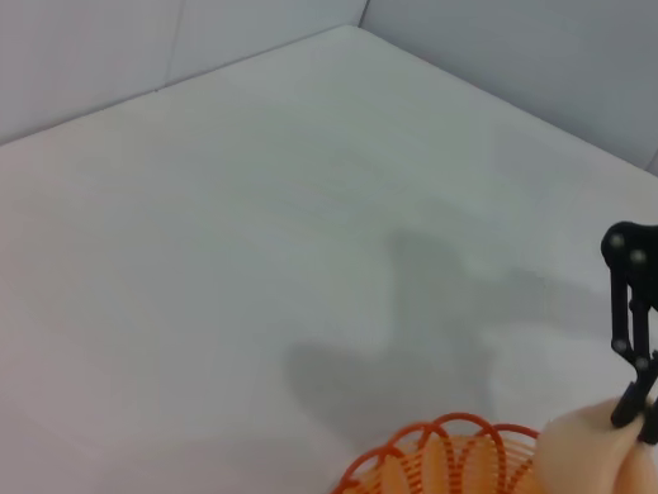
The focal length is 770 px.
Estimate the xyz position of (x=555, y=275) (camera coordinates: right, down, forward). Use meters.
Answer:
(0.188, 0.024, 0.639)

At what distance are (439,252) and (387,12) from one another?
1.576 feet

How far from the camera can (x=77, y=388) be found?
392mm

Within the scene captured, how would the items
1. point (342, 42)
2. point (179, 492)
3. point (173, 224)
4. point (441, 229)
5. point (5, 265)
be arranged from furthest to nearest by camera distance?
point (342, 42) → point (441, 229) → point (173, 224) → point (5, 265) → point (179, 492)

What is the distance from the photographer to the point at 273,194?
59.6cm

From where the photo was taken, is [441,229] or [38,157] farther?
[441,229]

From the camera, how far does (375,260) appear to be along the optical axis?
570 mm

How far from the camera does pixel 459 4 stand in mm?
936

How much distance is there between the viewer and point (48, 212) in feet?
1.62

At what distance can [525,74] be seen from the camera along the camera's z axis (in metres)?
0.94

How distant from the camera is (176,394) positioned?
409 millimetres

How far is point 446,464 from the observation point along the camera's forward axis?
395 mm

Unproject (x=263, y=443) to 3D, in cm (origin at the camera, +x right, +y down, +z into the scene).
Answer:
(-3.4, 10.2, 40.2)

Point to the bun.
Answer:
(600, 480)

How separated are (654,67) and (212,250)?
0.61m

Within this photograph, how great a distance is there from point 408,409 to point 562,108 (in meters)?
0.60

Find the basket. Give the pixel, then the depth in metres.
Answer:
[443,485], 0.393 metres

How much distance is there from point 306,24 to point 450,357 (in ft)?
1.59

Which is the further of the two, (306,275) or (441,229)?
(441,229)
